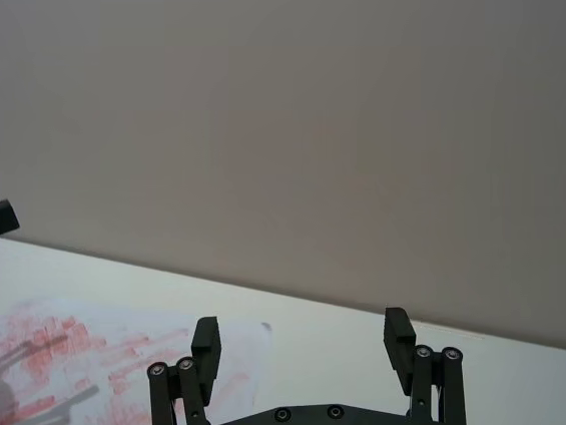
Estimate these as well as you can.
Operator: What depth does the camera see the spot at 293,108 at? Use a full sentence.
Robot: The z-distance from the camera to the spot at 293,108 is 14.0 in.
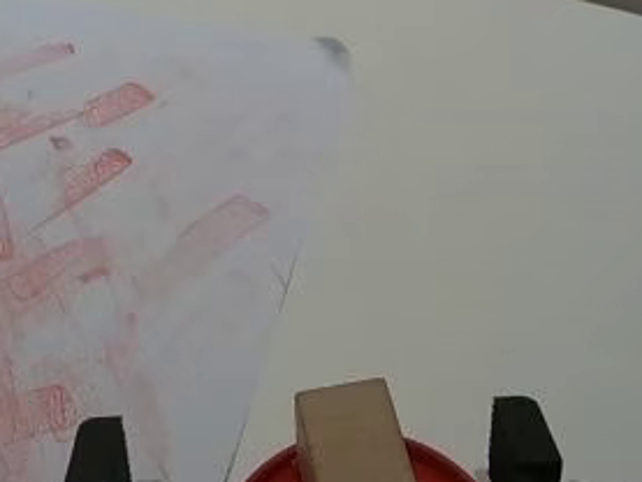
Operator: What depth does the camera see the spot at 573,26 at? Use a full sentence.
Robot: The z-distance from the camera to the spot at 573,26 is 11.1 in.
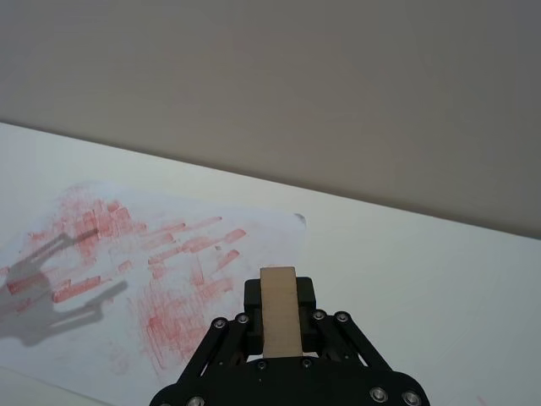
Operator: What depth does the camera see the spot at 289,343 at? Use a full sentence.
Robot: The z-distance from the camera to the spot at 289,343 is 5.7 in.
